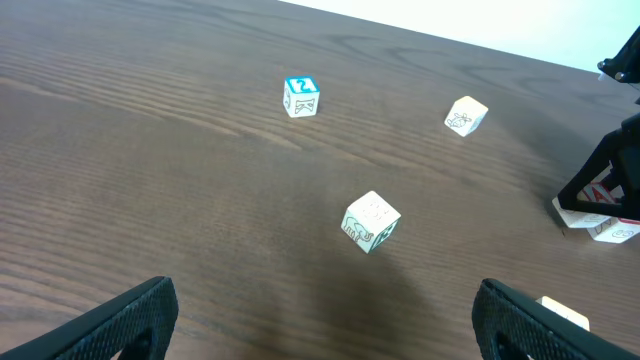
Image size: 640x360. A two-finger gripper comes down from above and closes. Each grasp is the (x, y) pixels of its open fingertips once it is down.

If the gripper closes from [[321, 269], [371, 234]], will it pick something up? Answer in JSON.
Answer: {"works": false, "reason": "finger_hits_object"}

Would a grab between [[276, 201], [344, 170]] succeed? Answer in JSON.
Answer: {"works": false, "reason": "misses"}

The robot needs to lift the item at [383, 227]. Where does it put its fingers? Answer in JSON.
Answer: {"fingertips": [[336, 208], [401, 239]]}

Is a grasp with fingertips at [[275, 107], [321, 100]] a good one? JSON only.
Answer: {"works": true}

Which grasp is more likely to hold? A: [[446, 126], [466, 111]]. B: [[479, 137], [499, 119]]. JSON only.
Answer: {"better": "A", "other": "slips"}

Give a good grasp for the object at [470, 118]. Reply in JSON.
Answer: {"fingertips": [[434, 114], [490, 130]]}

